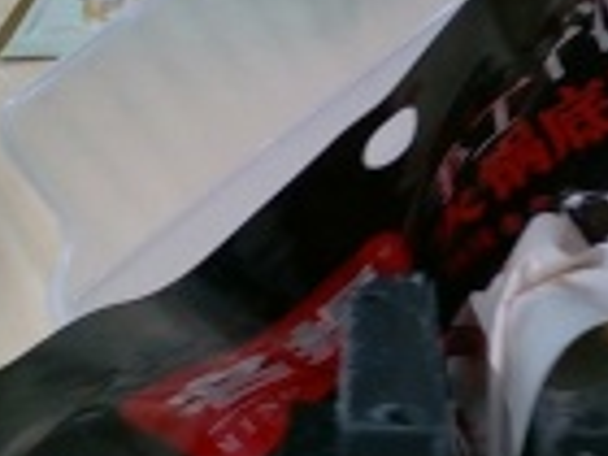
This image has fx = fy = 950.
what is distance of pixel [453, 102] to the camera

4.0 in

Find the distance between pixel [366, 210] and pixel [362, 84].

6.2 in

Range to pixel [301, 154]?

10.4 in

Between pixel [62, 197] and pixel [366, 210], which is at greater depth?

Pixel [62, 197]

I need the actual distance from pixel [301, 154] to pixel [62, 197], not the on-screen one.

2.6 in

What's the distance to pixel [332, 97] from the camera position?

10.8 in

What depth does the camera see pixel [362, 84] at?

10.2 in

